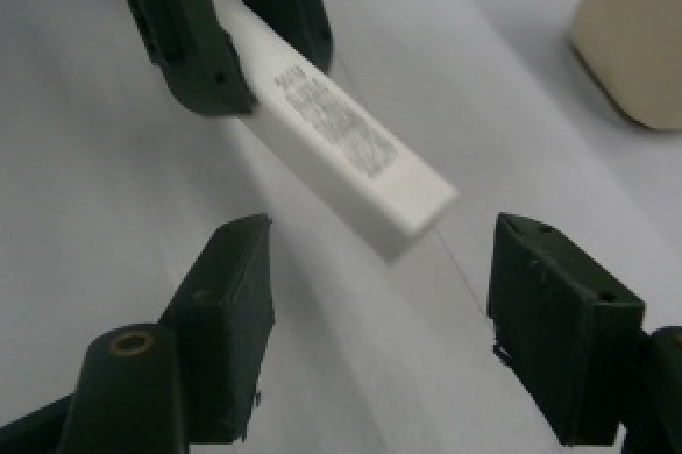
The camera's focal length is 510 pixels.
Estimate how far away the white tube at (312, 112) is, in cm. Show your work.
Actual size ≈ 2.3 cm
Endpoints: (275, 155), (335, 87)
Apparent size = √((335 − 275)² + (155 − 87)²) = 91 px
Distance from the camera = focal length × actual size / apparent size = 510 × 2.3 / 91 = 12.9 cm
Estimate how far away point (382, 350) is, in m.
0.163
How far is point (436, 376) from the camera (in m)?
0.162
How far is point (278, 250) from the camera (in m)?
0.173
